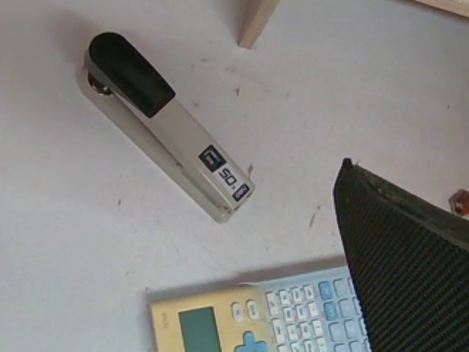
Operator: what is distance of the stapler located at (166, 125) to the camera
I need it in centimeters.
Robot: approx. 36.3 cm
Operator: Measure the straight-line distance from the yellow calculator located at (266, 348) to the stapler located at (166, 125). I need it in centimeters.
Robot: approx. 15.3 cm
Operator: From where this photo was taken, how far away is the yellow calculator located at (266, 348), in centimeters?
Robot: approx. 34.8 cm
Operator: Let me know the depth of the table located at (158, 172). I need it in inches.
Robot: approx. 15.7 in
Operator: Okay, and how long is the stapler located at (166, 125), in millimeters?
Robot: approx. 144 mm
